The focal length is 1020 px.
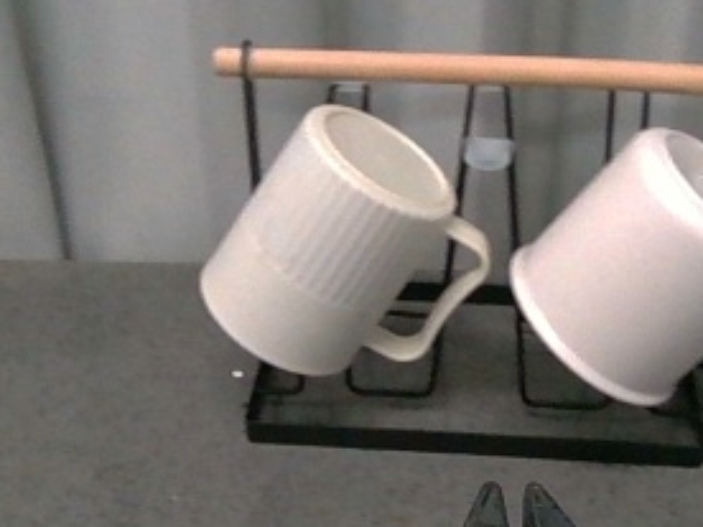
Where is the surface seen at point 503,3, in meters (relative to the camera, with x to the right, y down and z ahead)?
(0.083, -0.142, 0.554)

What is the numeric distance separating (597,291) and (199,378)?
23.3 centimetres

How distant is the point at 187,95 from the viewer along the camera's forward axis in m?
0.58

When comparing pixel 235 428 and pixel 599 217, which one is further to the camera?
pixel 235 428

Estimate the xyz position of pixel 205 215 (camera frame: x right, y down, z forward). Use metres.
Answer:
(-0.089, -0.030, 0.629)

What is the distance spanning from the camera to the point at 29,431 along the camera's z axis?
1.687ft

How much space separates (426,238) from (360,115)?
0.07 m

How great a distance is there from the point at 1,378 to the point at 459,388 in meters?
0.25

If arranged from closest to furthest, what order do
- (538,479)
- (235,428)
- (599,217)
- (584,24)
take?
(599,217)
(538,479)
(235,428)
(584,24)

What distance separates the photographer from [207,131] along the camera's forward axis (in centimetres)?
59.2

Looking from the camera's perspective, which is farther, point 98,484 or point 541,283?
point 98,484

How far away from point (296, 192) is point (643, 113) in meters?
0.19

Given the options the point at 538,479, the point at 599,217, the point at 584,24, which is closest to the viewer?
the point at 599,217

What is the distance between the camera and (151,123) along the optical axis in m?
0.60

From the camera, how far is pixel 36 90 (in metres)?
0.61

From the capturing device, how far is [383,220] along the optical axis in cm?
41.1

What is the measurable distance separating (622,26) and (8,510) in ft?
1.35

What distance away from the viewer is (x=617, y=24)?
1.900ft

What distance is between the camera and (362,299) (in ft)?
1.43

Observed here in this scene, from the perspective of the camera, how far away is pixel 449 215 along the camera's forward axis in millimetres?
432

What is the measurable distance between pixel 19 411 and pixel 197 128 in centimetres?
18.6

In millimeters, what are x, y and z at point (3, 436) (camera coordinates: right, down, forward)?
(-173, 87, 513)
